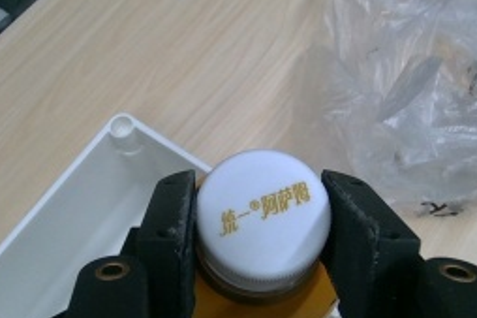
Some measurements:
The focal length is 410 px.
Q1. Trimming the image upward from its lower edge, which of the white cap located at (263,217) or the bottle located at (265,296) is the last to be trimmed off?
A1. the white cap

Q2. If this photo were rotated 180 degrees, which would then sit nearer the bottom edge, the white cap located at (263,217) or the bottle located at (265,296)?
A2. the white cap

